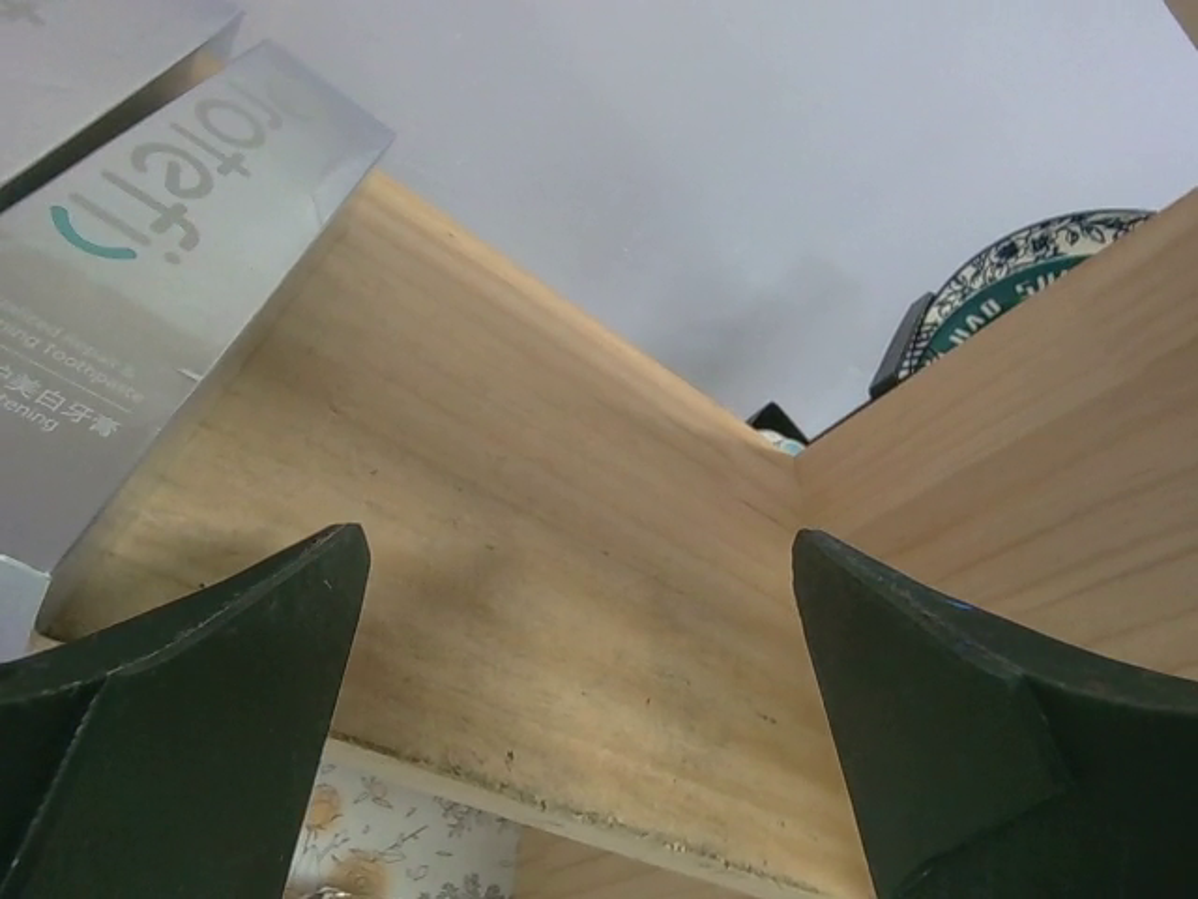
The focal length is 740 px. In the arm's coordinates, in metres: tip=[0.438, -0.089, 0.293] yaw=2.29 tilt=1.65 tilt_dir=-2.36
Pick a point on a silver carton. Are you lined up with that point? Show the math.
Silver carton: pixel (146, 261)
Where the gripper would land if lowered straight down: (441, 654)
Gap right in the image ≈ -0.094 m
Gap up in the image ≈ 0.032 m
Image right, in the arm's axes = (cos(yaw), sin(yaw)) = (cos(2.29), sin(2.29)) = (-0.659, 0.752)
Image up, in the arm's axes = (-sin(yaw), cos(yaw)) = (-0.752, -0.659)
Move = gap right * image right + gap up * image up = -0.094 * (-0.659, 0.752) + 0.032 * (-0.752, -0.659) = (0.038, -0.092) m
Goal = tip + move = (0.438, -0.089) + (0.038, -0.092) = (0.476, -0.181) m
Length of the move = sqrt(0.038^2 + (-0.092)^2) = 0.100 m
Lined up (within 0.02 m)? 0.100 >= 0.02, so no
